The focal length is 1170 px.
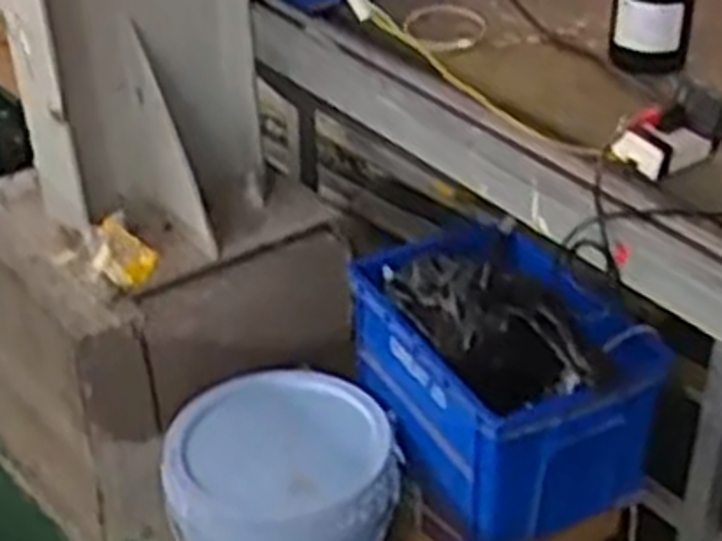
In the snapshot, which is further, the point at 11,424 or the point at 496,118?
the point at 11,424

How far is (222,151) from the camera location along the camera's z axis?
1817mm

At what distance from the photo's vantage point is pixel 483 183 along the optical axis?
146.0 cm

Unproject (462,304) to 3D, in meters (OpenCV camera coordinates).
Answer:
(0.127, 0.043, 1.455)

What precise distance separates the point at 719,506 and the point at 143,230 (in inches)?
37.30

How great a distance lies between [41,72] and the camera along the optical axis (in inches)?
66.20

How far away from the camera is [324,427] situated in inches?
64.72

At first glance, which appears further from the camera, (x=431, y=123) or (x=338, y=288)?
(x=338, y=288)

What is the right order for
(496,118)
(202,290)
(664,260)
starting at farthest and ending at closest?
(202,290) > (496,118) > (664,260)

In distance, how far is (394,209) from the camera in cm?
228.6

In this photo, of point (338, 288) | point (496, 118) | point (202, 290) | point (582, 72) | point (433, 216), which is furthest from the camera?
point (433, 216)

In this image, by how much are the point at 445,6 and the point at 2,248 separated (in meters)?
0.771

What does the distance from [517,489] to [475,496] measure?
58 millimetres

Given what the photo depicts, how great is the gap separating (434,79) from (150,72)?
0.447 meters

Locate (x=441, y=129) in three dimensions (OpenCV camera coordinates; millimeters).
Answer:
(102, -177, 1474)

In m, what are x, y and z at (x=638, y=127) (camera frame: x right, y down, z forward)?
(0.324, -0.168, 1.351)

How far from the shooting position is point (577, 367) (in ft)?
4.717

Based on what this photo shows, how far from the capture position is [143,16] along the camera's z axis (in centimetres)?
170.9

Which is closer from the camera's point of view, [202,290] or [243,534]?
[243,534]

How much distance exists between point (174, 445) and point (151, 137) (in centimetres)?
45.7

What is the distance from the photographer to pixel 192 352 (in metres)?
1.815

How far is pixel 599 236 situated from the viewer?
4.125 ft

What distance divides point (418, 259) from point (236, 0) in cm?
50.1
